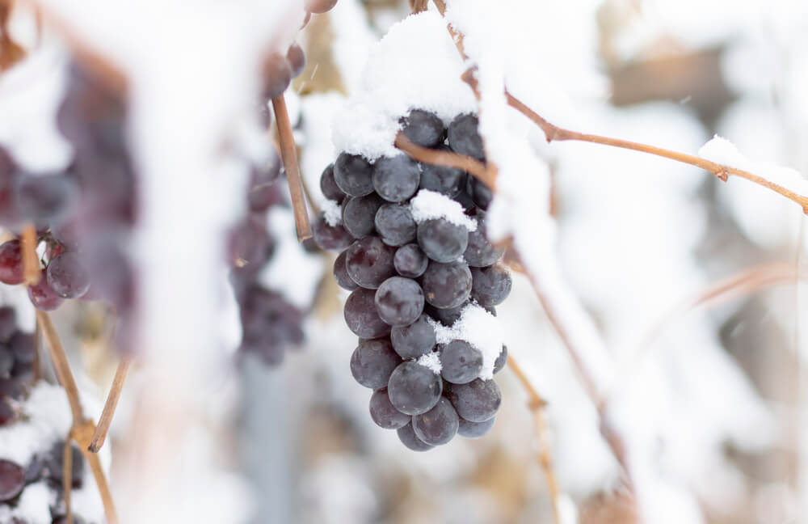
How much is the width of the dark purple grape at column 414, row 388?
0.6 inches
What's the camera's distance to the brown twig at column 292, row 167?
1: 10.1 inches 2: 14.4 inches
1
How far away from the viewer does the dark purple grape at column 414, row 388 sit?
1: 9.7 inches 2: 39.1 inches 3: 19.5 inches
1
